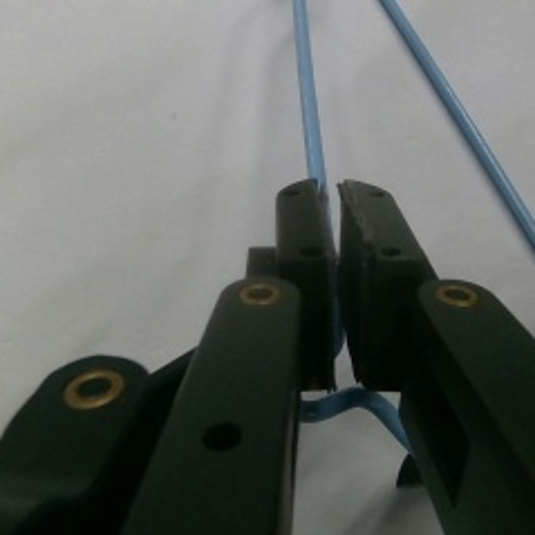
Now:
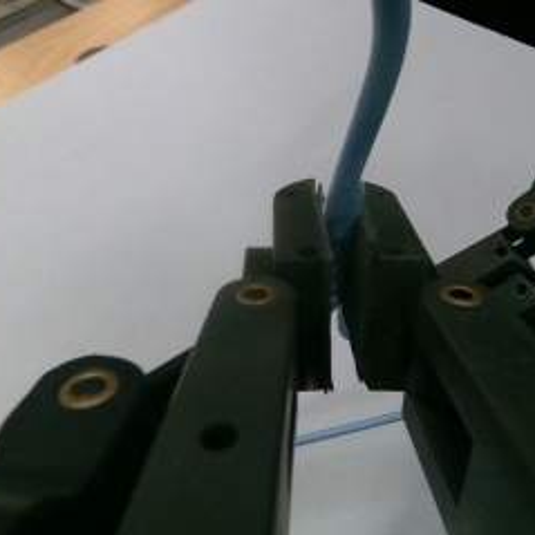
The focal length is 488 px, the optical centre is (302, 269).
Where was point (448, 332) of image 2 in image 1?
on the gripper
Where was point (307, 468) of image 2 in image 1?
hidden
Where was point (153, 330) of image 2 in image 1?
[275, 100]
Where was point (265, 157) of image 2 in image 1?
out of view
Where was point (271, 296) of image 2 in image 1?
on the gripper
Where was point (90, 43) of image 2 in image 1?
out of view
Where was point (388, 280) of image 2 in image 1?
on the gripper
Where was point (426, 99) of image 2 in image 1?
out of view
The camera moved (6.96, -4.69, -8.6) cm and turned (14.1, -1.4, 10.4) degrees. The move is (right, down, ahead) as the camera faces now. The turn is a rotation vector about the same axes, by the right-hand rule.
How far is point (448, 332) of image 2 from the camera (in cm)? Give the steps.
In image 1: it moves with the camera, so can't triangulate
Depth by eye ≈ 6.4 cm
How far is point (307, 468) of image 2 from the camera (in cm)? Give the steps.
In image 1: hidden, so can't triangulate
Depth by eye ≈ 22.7 cm
